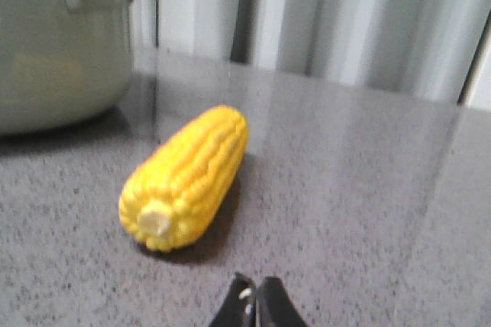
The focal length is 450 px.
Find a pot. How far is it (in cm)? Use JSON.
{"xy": [48, 58], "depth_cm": 30.7}
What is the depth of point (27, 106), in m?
0.314
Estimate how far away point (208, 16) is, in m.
0.648
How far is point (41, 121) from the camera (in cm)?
33.0
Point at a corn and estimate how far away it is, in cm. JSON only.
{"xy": [171, 197], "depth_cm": 22.4}
